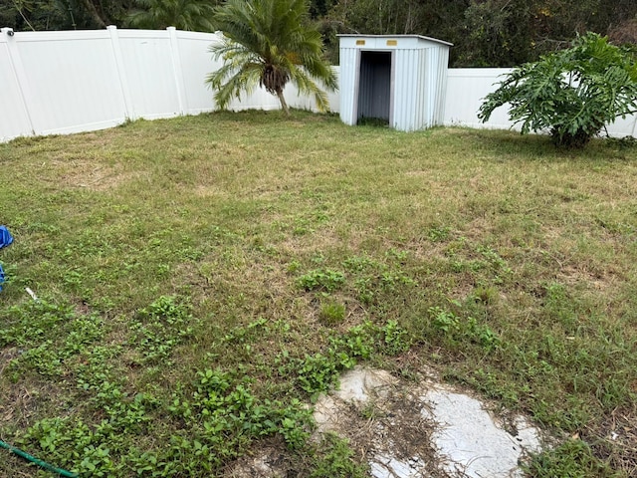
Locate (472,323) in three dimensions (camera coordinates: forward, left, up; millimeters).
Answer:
(2426, -889, -486)

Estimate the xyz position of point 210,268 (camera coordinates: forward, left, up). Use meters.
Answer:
(3.11, 0.80, -0.22)

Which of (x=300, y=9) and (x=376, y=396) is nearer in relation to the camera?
(x=376, y=396)

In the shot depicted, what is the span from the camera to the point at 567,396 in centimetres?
196

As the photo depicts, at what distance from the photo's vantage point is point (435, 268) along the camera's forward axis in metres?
3.06

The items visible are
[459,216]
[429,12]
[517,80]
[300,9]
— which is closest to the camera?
[459,216]

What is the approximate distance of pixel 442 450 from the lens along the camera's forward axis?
5.75 ft

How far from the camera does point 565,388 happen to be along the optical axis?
6.59 feet

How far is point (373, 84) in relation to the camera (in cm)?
1012

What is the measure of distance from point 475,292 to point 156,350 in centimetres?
198

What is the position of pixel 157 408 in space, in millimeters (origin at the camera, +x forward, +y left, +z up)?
(1928, 738, -779)

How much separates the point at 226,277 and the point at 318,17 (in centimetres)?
1770

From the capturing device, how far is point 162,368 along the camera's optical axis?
2.16 m

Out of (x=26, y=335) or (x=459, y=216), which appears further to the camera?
(x=459, y=216)

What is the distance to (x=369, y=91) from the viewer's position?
10.2 meters

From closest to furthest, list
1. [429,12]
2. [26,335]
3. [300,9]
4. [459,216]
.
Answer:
[26,335] → [459,216] → [300,9] → [429,12]

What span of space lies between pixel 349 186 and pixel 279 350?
9.14ft

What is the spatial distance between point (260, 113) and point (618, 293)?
8.86 metres

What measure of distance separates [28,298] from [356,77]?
7.53m

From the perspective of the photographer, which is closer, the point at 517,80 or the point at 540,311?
the point at 540,311

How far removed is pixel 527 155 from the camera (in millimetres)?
5895

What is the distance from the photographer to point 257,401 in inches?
77.2

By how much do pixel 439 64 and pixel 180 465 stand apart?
8518 millimetres
